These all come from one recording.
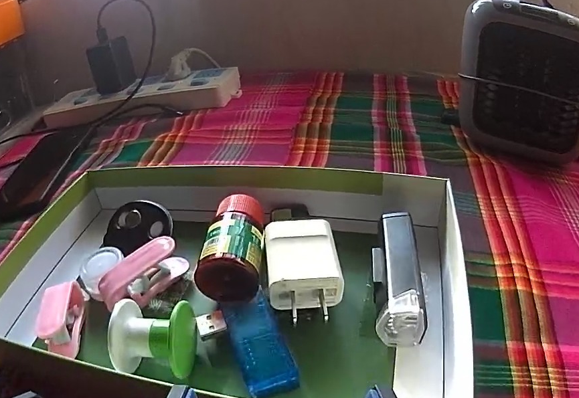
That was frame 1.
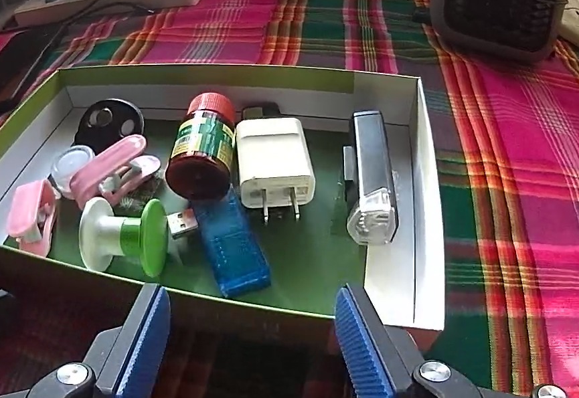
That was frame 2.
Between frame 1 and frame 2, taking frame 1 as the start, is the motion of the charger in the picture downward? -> no
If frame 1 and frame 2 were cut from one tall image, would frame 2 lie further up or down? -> down
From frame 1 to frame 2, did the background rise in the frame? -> yes
